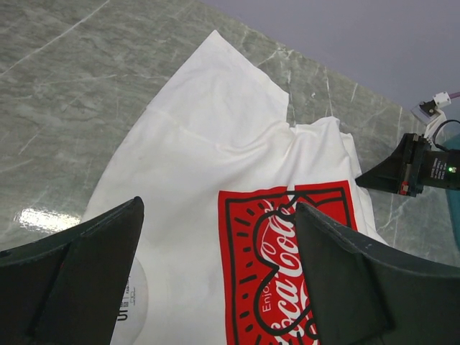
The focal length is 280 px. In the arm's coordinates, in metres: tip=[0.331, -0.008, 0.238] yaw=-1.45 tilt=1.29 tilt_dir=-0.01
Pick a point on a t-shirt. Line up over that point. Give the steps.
T-shirt: pixel (218, 167)
Where the gripper would land: (145, 249)
Offset right in the image ~ 0.087 m
Offset up in the image ~ 0.122 m
Image right, in the arm's axes = (cos(yaw), sin(yaw)) = (cos(-1.45), sin(-1.45)) = (0.121, -0.993)
Image up, in the arm's axes = (-sin(yaw), cos(yaw)) = (0.993, 0.121)
Move = offset right * image right + offset up * image up = 0.087 * (0.121, -0.993) + 0.122 * (0.993, 0.121) = (0.132, -0.072) m
Target = tip + move = (0.331, -0.008) + (0.132, -0.072) = (0.463, -0.080) m
Distance to move = sqrt(0.132**2 + (-0.072)**2) = 0.150 m
Lined up to begin with (within 0.02 m)? 0.150 >= 0.02, so no
